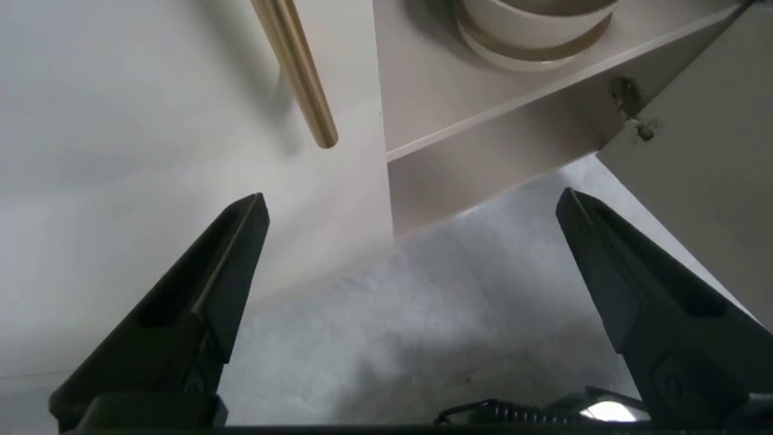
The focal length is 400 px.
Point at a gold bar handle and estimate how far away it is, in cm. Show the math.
Pixel: (296, 73)
Edge pixels: (283, 77), (314, 63)
Size in the image = √((314 - 283)² + (77 - 63)²) = 34 px
Real size ≈ 1.2 cm
Distance = focal length · real size / size in the image = 400 · 1.2 / 34 = 14.1 cm
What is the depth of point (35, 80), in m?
0.118
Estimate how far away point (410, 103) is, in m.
0.338
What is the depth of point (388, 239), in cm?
52.4
